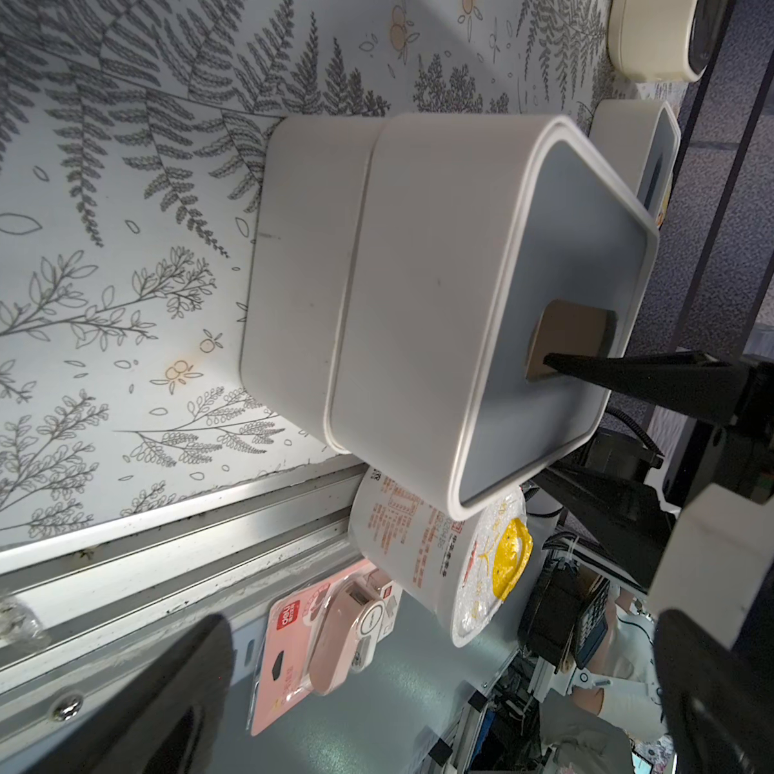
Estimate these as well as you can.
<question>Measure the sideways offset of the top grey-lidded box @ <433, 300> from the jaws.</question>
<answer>left by 0.1 cm</answer>
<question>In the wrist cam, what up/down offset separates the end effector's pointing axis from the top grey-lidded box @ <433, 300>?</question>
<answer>up by 5.0 cm</answer>
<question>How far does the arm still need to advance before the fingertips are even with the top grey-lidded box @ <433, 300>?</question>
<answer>approx. 6.6 cm</answer>
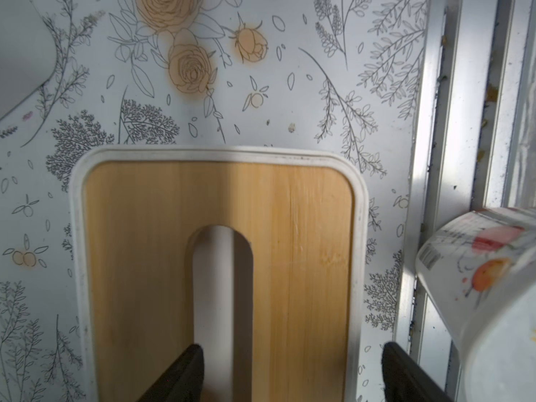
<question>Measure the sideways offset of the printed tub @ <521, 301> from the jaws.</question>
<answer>right by 6.3 cm</answer>
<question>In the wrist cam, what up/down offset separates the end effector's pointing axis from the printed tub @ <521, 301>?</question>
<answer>up by 3.8 cm</answer>
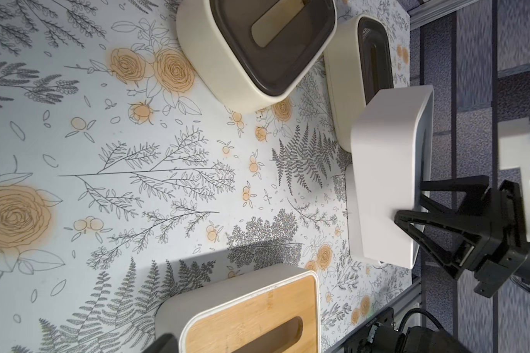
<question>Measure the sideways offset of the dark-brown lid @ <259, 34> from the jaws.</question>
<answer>left by 4.1 cm</answer>
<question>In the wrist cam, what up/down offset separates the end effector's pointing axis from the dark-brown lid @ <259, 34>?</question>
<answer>up by 10.6 cm</answer>
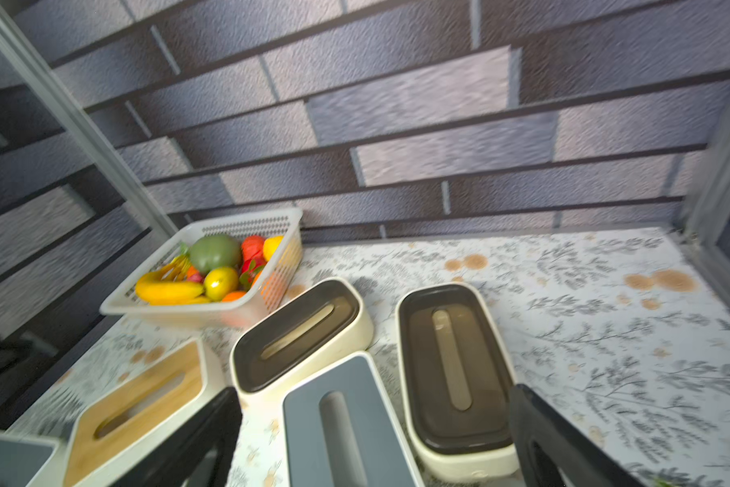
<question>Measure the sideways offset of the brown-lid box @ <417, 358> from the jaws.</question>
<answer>right by 5.2 cm</answer>
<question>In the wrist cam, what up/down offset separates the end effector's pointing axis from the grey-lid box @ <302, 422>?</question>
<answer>down by 22.2 cm</answer>
